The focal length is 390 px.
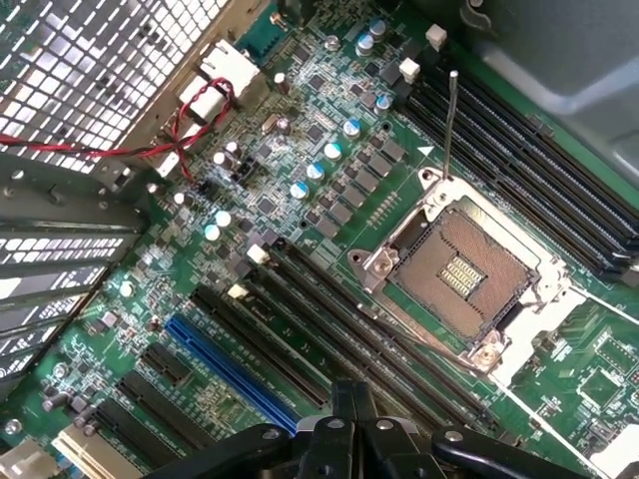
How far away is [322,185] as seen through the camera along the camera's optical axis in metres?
0.21

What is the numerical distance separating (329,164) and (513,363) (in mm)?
136

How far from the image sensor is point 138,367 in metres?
0.21

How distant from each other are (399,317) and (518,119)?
0.12 metres

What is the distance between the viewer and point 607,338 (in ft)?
0.66

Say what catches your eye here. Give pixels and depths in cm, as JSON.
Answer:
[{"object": "CPU socket", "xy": [459, 269], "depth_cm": 20.5}]

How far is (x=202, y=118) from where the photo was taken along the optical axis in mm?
183

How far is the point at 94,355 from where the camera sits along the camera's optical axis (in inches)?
8.46

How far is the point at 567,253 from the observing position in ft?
0.66

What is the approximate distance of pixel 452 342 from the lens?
8.09 inches

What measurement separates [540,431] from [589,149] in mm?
149

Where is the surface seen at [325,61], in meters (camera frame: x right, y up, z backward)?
(0.004, 0.097, -0.207)

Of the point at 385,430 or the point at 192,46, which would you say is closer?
the point at 385,430

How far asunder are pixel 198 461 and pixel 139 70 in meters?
0.14

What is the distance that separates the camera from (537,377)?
0.20 metres

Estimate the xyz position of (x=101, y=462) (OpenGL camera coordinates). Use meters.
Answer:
(-0.112, -0.113, -0.200)

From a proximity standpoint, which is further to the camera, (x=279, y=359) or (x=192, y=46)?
(x=279, y=359)
